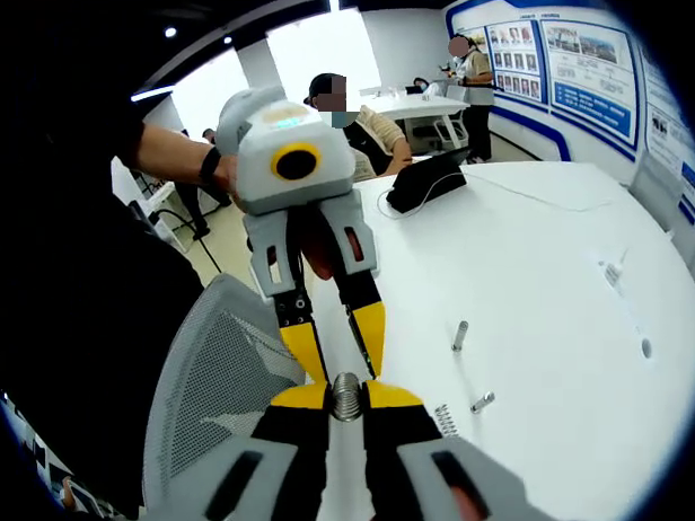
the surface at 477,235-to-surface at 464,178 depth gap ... 5.5 in.
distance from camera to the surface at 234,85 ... 119.1 in.
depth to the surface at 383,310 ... 5.7 in.
